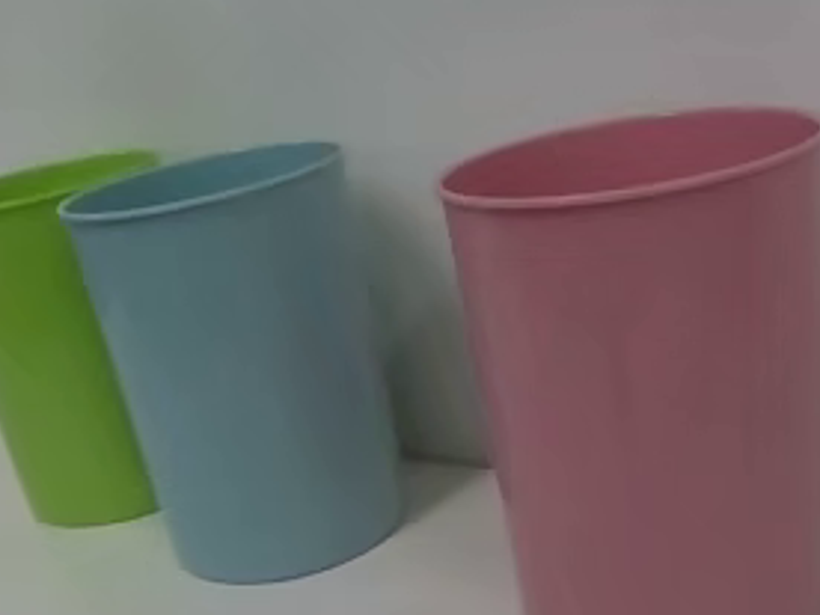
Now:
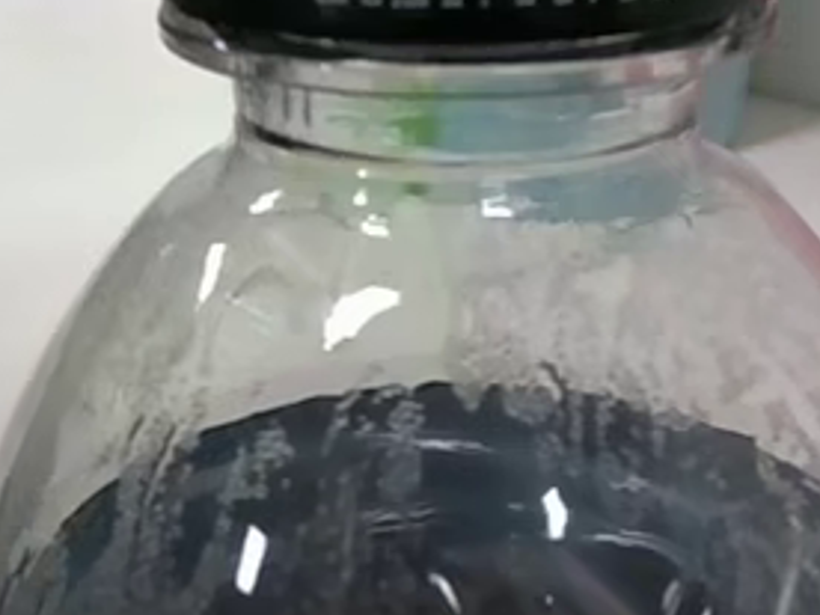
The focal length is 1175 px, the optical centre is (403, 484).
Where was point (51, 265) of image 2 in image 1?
out of view
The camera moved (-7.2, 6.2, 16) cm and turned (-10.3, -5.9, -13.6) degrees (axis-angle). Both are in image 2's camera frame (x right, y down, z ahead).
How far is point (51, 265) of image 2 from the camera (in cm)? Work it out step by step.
Same point in image 1: out of view, so can't triangulate
Depth: about 43.8 cm
